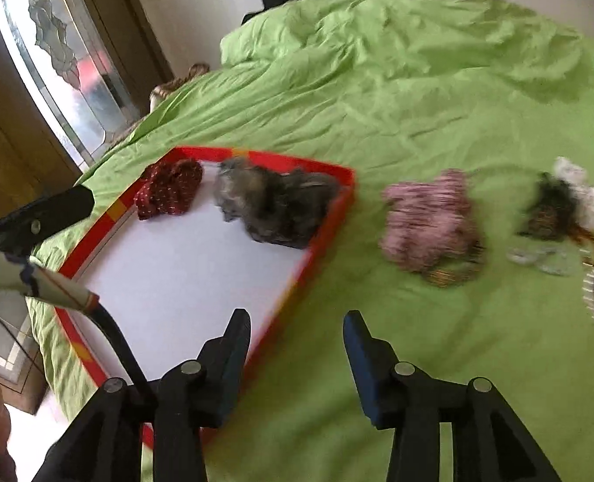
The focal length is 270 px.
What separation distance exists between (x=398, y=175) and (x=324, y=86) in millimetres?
282

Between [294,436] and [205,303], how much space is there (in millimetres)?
119

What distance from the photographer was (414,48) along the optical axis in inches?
13.86

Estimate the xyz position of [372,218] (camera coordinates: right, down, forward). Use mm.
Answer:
(64, -19, 222)

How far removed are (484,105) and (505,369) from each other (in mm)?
371

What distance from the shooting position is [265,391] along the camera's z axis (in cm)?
15.0

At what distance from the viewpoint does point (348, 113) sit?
34.9 cm

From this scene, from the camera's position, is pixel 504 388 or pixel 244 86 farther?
pixel 244 86

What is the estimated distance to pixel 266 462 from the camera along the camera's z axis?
0.119 m

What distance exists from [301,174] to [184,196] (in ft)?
0.455

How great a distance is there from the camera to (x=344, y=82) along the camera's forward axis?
0.426 m

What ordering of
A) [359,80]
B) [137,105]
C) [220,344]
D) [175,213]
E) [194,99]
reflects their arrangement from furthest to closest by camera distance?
[137,105], [194,99], [359,80], [175,213], [220,344]

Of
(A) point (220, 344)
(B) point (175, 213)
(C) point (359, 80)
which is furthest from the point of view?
(C) point (359, 80)

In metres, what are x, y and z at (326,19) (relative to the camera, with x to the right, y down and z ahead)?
(0.064, -0.482, 0.435)

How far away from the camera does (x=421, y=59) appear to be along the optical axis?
1.179 ft

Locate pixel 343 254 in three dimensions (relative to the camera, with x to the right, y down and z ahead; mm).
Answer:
(36, 11, 206)

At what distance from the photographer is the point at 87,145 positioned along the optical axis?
753 millimetres

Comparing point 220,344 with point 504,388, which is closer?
point 220,344

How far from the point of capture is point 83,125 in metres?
0.709

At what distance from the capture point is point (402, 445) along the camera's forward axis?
0.150 feet

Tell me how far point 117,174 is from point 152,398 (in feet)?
1.440

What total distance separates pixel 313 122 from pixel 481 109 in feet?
0.846

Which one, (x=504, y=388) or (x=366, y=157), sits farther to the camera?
(x=366, y=157)
